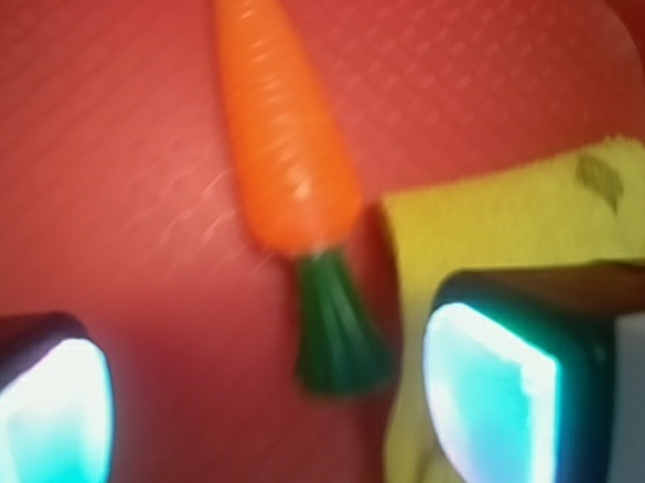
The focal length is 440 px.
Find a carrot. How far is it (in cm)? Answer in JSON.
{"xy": [278, 116], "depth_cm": 10.7}
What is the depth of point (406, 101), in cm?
13.1
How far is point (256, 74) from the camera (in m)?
0.112
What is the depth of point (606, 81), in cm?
13.7
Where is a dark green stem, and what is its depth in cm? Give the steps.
Pixel: (337, 325)
Opposite edges: (345, 263), (345, 396)
Span in the image = 396 - 263 = 133 px
Real span ≈ 2.8 cm
Distance = focal length * real span / span in the image = 440 * 2.8 / 133 = 9.3 cm
